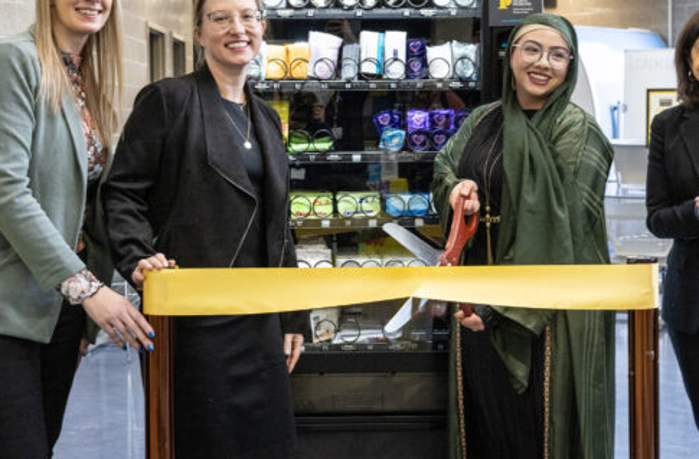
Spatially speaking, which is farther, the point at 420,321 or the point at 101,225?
the point at 420,321

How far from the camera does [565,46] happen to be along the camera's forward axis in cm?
259

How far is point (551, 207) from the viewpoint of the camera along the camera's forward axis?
2556 mm

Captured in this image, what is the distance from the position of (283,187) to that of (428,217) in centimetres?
129

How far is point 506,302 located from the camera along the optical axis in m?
2.01

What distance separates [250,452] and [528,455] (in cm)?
78

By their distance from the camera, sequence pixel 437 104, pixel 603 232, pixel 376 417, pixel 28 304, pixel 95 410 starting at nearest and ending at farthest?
pixel 28 304, pixel 603 232, pixel 376 417, pixel 437 104, pixel 95 410

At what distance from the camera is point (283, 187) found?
8.09 feet

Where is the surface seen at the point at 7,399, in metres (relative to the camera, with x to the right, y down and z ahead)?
(-0.73, 0.36, 2.12)

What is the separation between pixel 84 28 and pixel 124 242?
497 mm

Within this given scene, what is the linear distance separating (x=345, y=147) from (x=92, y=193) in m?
1.49

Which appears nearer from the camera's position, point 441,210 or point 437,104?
point 441,210

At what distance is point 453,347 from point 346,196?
3.68ft

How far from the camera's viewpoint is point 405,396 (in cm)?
319

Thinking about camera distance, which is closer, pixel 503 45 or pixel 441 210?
pixel 441 210

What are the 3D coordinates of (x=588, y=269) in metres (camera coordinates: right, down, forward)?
(0.49, 0.08, 1.99)

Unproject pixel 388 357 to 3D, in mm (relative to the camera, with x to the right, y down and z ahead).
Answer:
(129, 422, 3231)

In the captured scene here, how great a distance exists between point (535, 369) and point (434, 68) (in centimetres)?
143

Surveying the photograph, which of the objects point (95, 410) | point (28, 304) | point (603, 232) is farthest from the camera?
point (95, 410)

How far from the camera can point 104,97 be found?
2.36 metres

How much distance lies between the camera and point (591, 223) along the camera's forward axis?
8.63ft

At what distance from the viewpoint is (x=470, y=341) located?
273cm

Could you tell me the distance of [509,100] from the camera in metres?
2.69
